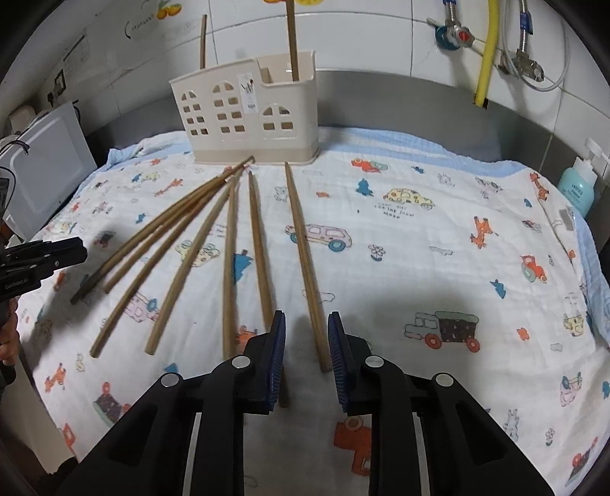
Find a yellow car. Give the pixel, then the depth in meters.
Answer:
(409, 196), 0.221 meters

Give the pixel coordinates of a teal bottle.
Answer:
(577, 188)

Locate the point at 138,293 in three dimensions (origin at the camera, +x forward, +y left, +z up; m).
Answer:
(0.166, 0.144, -0.030)

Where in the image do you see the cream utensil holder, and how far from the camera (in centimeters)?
(248, 122), 24.2 centimeters

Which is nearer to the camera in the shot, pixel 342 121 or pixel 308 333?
pixel 308 333

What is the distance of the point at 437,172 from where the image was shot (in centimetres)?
25.6

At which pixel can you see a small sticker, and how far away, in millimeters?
(247,93), 211 millimeters

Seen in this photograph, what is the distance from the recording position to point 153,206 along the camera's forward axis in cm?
25.2

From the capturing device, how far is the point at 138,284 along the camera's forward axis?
0.17 m

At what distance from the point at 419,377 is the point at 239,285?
13.2 centimetres

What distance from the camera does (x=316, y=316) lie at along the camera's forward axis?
14.6cm

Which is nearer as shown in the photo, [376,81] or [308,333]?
[308,333]

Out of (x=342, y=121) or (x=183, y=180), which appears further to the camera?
(x=342, y=121)

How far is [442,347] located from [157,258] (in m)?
0.24

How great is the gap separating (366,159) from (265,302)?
0.23m

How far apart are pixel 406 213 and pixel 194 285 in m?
0.20

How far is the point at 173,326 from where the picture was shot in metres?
0.14

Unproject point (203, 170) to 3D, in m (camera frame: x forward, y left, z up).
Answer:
(0.296, 0.144, 0.127)

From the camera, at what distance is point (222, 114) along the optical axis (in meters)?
0.24

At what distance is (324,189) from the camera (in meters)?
0.24

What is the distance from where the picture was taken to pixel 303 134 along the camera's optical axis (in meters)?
0.25
